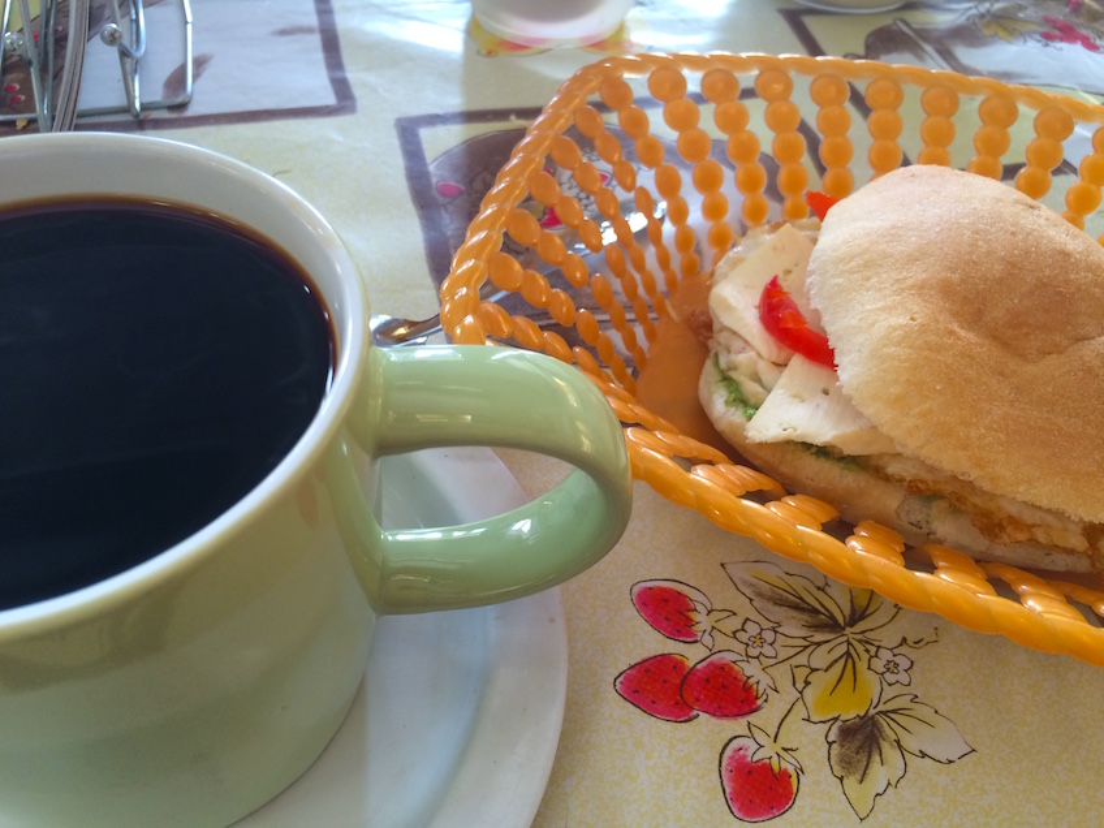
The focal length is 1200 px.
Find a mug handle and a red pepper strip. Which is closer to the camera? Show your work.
Mug handle: at (490, 421), depth ≈ 20.6 cm
Red pepper strip: at (792, 324), depth ≈ 34.9 cm
Comparison: 20.6 < 34.9
Closer to the camera: mug handle
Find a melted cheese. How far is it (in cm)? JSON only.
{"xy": [814, 413], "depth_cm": 32.9}
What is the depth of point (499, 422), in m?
0.206
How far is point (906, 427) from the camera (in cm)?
30.8
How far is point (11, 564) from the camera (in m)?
0.200
